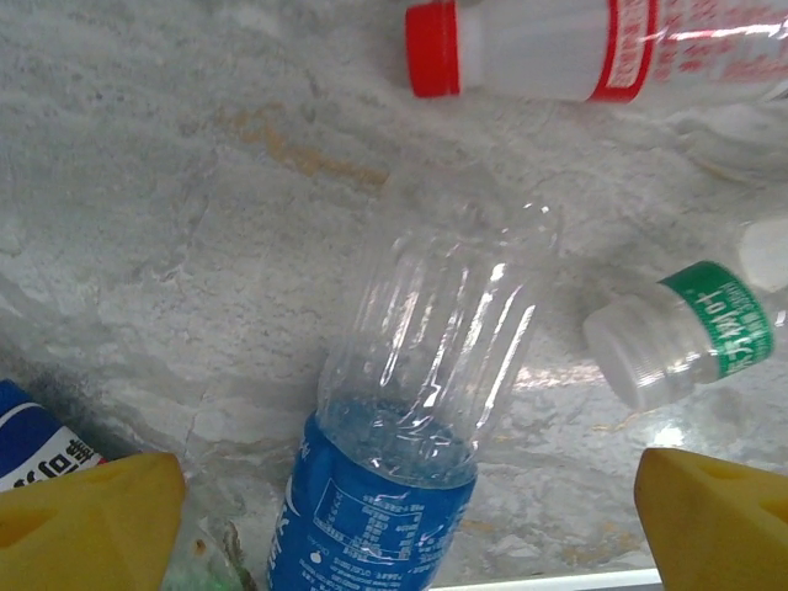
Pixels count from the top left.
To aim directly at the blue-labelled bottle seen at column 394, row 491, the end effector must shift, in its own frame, down.
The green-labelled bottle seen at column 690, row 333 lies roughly 11.8 cm from the fingertips.
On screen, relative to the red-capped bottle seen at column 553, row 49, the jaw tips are lower.
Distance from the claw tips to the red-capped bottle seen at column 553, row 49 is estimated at 13.3 cm.
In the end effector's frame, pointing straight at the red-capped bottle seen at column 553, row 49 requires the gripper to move up.
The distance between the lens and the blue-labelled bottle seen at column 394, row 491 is 15.1 cm.
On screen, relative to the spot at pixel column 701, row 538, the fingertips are higher.
